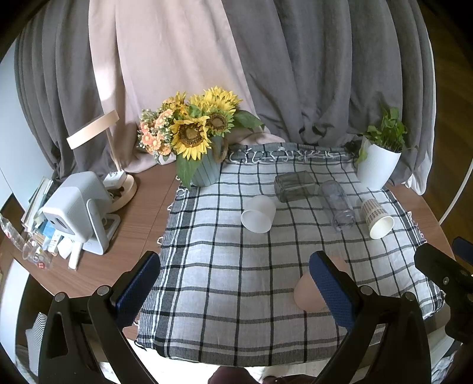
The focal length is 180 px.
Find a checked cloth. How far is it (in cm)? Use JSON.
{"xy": [220, 304], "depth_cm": 29.1}
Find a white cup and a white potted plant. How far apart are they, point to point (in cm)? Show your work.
White cup: pixel (258, 214), depth ≈ 36.8 cm
White potted plant: pixel (383, 144), depth ≈ 36.5 cm
Gap in the image plane ≈ 41.4 cm
Depth gap = 36.8 − 36.5 = 0.3 cm
Total distance = √(gap in the image plane² + depth gap²) = √(41.4² + 0.3²) = 41.4 cm
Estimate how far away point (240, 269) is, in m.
0.343
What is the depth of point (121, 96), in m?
0.490
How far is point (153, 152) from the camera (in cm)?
35.9
